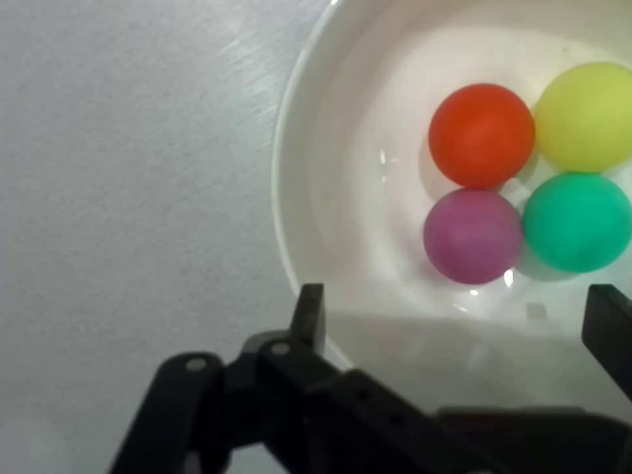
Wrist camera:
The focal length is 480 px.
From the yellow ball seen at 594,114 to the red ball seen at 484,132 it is 3.8 cm.
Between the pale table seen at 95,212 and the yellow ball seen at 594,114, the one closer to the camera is the yellow ball.
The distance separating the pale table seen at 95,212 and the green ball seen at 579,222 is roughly 23.5 cm.
